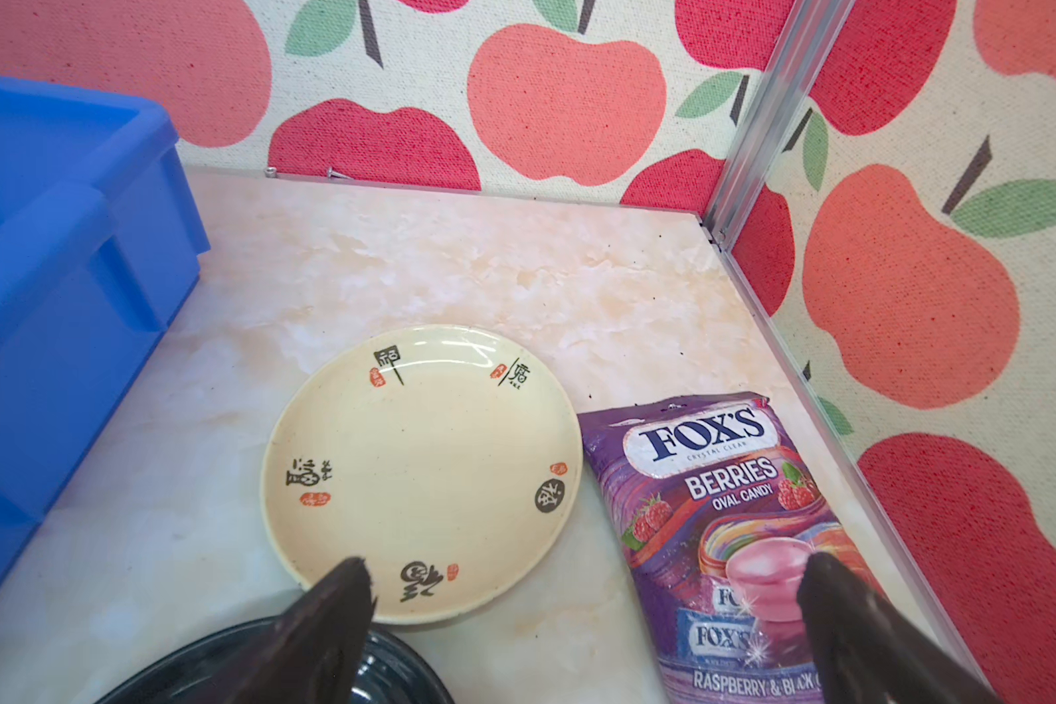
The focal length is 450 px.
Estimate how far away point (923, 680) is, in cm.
6.4
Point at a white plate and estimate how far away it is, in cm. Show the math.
Pixel: (426, 451)
Edge pixels: (285, 408), (558, 532)
Span in the image = √((558 - 285)² + (532 - 408)²) = 300 px
Physical span ≈ 14.8 cm
Depth = focal length · physical span / span in the image = 450 · 14.8 / 300 = 22.2 cm
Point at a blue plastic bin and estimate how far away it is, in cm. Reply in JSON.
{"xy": [71, 224], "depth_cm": 16.6}
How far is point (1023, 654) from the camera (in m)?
0.255
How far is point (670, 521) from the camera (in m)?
0.215
